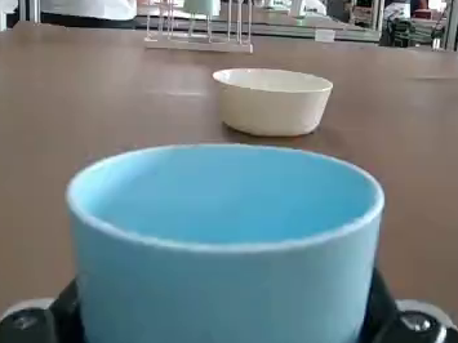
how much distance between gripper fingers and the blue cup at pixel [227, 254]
Close to 0.074 m.
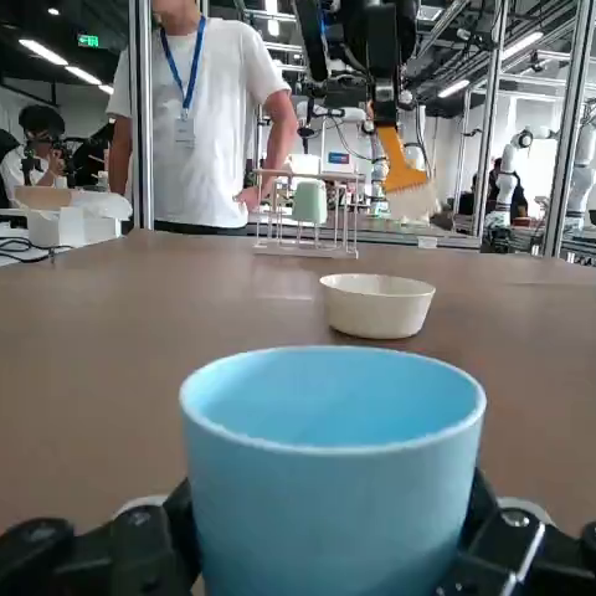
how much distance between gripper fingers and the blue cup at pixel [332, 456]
Close to 0.076 m.
